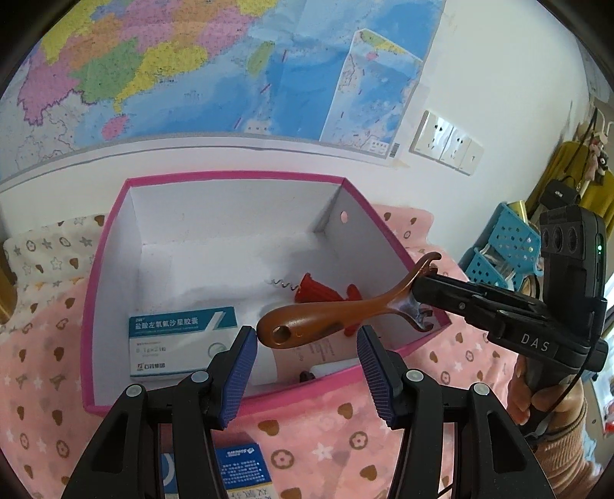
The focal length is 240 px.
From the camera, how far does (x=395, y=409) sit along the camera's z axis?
2.50 inches

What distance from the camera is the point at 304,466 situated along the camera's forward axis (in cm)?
16.2

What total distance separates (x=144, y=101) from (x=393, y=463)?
0.479m

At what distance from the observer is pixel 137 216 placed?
0.779 ft

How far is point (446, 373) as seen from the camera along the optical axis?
266mm

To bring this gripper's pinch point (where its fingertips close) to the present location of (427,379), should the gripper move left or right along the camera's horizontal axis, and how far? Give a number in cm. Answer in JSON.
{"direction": "right", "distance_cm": 4.3}

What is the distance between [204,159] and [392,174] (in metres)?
0.315

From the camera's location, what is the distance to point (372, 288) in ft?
0.957

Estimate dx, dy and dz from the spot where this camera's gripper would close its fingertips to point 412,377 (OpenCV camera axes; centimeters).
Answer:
(3.8, 0.4, -5.8)

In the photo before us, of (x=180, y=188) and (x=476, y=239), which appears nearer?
(x=180, y=188)

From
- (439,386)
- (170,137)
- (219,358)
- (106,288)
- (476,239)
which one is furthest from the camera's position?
(476,239)

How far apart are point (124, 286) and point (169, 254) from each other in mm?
95

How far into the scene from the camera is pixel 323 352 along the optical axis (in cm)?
22.8

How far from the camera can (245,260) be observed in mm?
307

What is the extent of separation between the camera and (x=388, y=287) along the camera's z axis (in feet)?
0.874

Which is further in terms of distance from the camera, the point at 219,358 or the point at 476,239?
the point at 476,239

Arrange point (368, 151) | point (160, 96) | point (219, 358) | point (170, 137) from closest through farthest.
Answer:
1. point (219, 358)
2. point (160, 96)
3. point (170, 137)
4. point (368, 151)

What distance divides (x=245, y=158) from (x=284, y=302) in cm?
19.4

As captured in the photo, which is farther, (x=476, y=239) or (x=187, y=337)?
(x=476, y=239)

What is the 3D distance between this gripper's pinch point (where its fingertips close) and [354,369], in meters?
0.044

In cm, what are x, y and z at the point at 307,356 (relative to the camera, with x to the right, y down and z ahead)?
(0.0, 8.6, 22.4)

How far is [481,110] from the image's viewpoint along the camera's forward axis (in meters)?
0.311

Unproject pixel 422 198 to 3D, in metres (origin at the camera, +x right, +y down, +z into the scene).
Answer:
(0.253, -0.158, 0.461)

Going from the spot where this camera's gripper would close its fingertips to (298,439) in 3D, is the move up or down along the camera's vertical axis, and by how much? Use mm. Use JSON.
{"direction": "down", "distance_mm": 124}

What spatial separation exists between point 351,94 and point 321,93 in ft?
0.147

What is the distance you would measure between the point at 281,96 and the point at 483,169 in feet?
1.782

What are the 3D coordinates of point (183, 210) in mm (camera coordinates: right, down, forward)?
(-157, -75, 261)
